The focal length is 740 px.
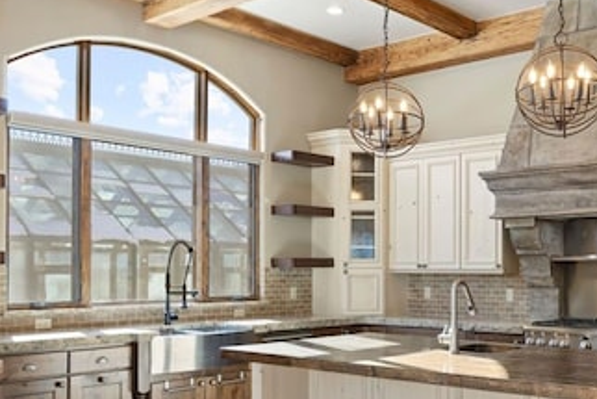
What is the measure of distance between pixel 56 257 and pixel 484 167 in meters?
3.48

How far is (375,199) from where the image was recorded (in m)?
6.95

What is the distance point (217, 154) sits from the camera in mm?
6604

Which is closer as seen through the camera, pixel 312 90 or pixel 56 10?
pixel 56 10

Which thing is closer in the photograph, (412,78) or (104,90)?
(104,90)

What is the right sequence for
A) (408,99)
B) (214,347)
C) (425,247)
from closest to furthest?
(408,99)
(214,347)
(425,247)

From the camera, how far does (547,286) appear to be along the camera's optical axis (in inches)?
234

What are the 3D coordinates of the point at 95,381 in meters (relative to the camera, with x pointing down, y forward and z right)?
(1.21, 5.04, -1.33)

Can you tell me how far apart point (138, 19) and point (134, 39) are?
163mm

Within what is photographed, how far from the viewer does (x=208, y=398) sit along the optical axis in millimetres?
5631

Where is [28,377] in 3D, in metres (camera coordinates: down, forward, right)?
(1.10, 4.72, -1.63)

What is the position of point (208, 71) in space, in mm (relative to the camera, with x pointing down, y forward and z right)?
(-1086, 6656, -748)

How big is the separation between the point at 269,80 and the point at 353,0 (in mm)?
1272

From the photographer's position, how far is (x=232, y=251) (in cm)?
673

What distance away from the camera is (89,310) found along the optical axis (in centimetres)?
567

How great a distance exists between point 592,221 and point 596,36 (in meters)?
1.47

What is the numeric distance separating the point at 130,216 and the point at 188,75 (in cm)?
134

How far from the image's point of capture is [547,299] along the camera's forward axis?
19.6 feet

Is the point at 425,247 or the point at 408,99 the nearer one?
the point at 408,99

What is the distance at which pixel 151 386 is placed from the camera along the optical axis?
5269 millimetres

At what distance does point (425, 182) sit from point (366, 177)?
0.63 metres

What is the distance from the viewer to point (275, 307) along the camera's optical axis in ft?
22.6

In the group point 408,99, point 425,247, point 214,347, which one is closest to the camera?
point 408,99
